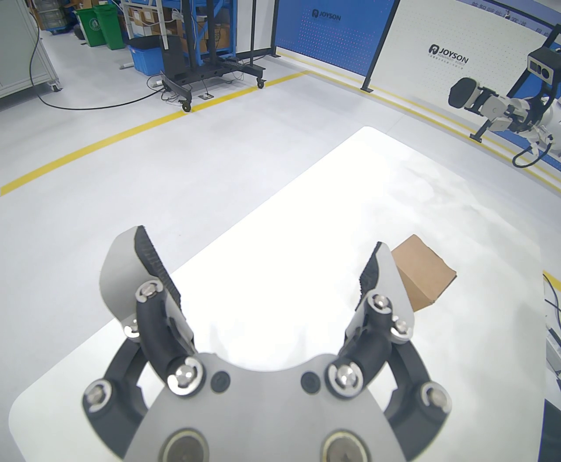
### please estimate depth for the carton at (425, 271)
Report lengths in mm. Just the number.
279

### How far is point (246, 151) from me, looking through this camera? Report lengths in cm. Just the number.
155

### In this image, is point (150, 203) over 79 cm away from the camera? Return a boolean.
true

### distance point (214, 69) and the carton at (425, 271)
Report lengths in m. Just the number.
2.59

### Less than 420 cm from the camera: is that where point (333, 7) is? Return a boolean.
true

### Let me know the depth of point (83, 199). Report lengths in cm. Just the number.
114

